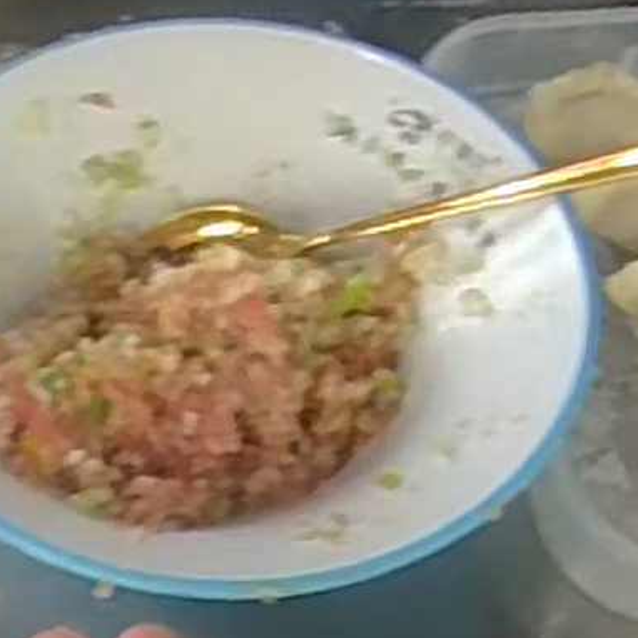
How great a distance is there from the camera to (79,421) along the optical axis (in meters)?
0.334

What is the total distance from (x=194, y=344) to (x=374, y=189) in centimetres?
9.2

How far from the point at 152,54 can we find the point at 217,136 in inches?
1.26

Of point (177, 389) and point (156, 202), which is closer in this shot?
point (177, 389)

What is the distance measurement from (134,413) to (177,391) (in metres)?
0.014

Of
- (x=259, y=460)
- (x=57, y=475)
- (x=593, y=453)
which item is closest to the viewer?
(x=57, y=475)

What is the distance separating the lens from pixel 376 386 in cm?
37.7

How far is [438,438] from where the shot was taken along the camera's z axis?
35.1 cm

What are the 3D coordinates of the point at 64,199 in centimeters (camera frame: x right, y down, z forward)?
(-7.9, -3.7, 40.2)

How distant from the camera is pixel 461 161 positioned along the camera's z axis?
1.312 feet

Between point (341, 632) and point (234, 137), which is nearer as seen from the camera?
point (341, 632)

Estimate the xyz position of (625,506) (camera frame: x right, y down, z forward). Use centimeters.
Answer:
(9.2, 5.6, 38.8)

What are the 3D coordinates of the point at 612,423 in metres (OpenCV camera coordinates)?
(0.091, 0.033, 0.408)

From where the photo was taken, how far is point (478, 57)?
1.561 ft

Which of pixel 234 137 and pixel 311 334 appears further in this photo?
pixel 234 137

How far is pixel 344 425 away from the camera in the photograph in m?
0.366

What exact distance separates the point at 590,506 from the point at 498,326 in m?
0.064

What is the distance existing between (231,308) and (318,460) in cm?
4.9

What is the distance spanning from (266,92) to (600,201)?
0.402ft

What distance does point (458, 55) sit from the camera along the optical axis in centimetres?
47.1

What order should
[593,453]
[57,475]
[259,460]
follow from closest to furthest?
1. [57,475]
2. [259,460]
3. [593,453]

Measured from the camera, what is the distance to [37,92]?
39.9cm

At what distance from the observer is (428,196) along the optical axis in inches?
15.94
